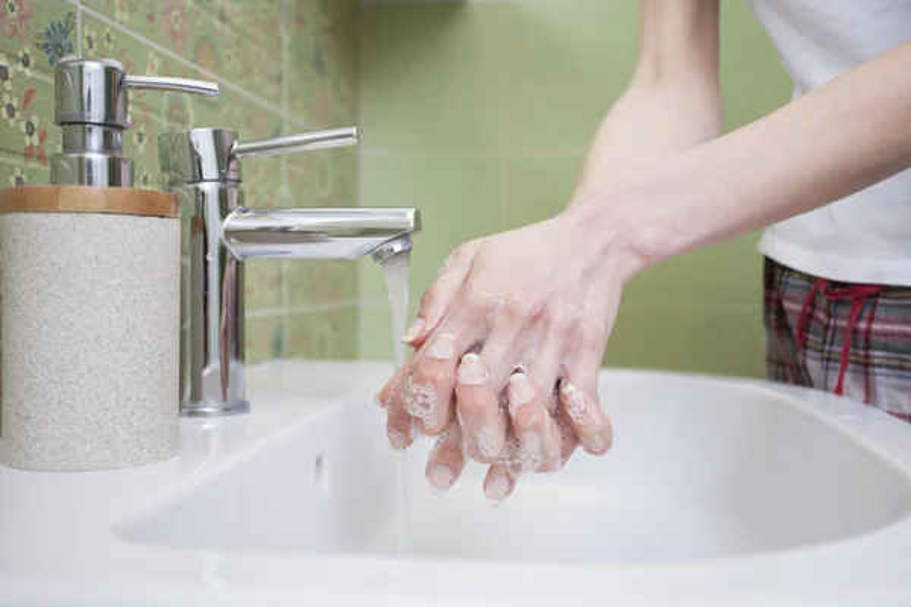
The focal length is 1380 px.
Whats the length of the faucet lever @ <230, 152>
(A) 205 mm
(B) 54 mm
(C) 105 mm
C
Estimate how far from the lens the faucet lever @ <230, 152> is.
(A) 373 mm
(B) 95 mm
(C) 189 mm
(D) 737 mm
D
